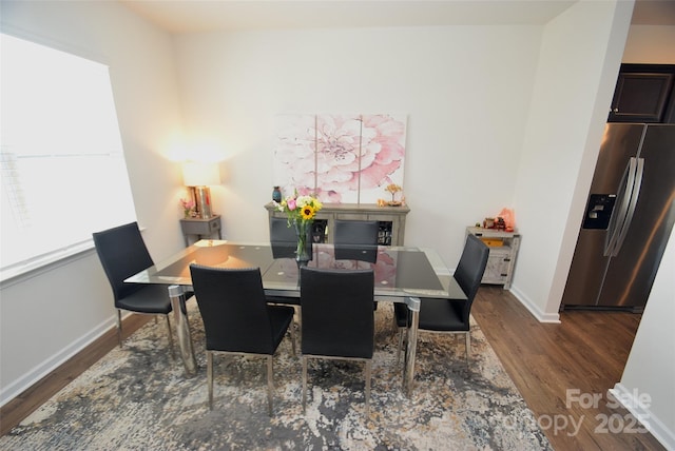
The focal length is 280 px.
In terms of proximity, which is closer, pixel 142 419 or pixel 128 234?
pixel 142 419

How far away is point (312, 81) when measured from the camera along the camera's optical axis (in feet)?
10.4

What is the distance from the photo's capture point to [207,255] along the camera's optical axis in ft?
7.29

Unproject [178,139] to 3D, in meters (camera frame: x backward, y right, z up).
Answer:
(-3.34, -1.91, 1.04)

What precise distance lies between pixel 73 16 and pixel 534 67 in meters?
4.17

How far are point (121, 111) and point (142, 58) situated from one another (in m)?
0.66

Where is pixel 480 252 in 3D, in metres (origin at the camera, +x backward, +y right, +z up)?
(-1.80, 0.93, -0.17)

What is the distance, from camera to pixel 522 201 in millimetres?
3080

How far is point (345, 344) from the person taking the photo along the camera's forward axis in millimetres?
1560

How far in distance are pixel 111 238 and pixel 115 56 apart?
166 centimetres

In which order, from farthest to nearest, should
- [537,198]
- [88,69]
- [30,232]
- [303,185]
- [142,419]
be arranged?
[303,185], [537,198], [88,69], [30,232], [142,419]

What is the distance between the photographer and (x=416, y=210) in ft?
11.2

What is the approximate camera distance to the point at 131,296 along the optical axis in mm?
2064

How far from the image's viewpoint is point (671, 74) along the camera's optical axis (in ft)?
8.19

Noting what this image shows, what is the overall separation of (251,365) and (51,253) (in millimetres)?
1682

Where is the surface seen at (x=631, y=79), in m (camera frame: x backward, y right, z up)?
(-2.51, 2.66, 1.32)

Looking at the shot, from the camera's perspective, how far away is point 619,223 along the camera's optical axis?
2.44m

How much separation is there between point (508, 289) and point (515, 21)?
111 inches

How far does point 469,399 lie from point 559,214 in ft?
5.95

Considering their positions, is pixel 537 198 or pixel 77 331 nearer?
pixel 77 331

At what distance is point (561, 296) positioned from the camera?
2.60 m

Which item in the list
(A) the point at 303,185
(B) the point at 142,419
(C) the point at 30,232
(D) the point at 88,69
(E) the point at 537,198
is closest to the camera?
(B) the point at 142,419
